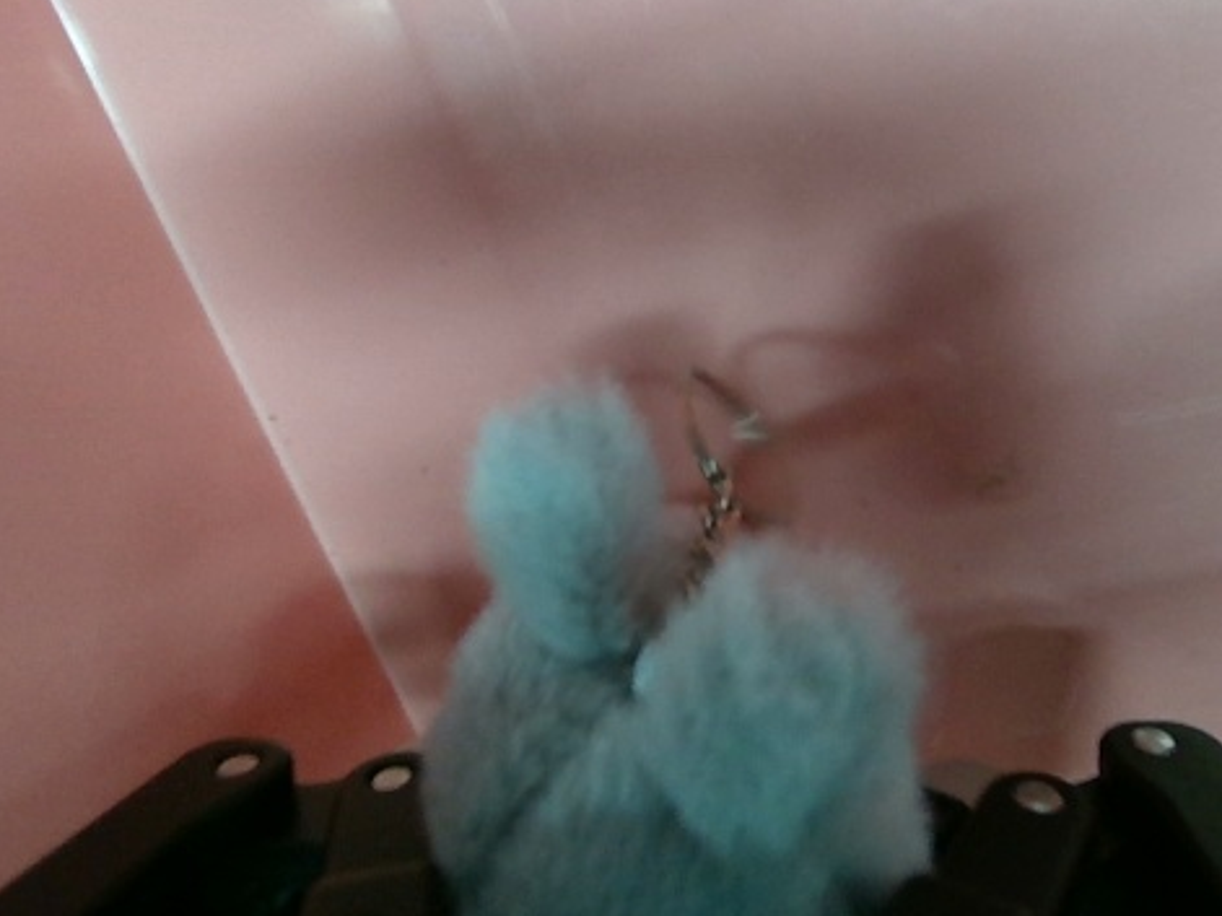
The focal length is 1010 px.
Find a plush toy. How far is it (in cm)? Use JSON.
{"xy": [660, 756], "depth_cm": 9.8}
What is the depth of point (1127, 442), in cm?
14.3
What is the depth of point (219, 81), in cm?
15.0
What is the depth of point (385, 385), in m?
0.164
